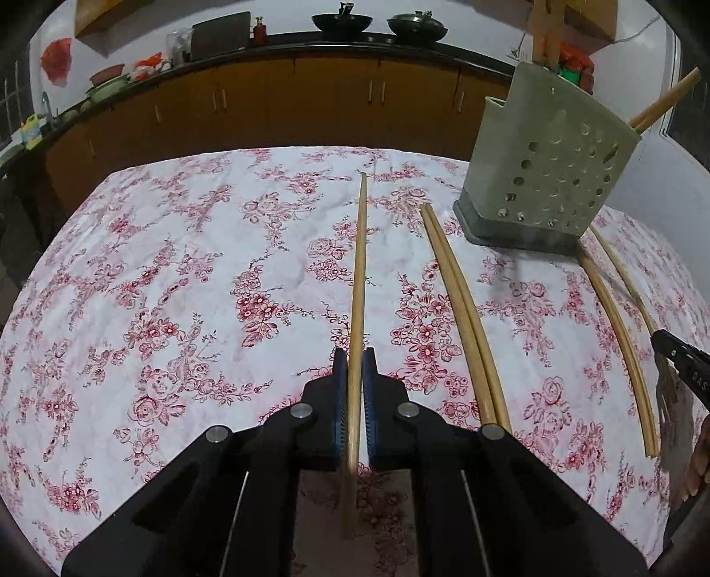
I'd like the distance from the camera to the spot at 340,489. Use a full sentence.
Looking through the camera, the spot at 340,489 is about 9.2cm away.
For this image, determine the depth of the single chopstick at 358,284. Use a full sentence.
The single chopstick at 358,284 lies at roughly 16.1cm from the camera.
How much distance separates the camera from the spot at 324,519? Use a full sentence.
The spot at 324,519 is at a depth of 8.3cm.
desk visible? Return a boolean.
True
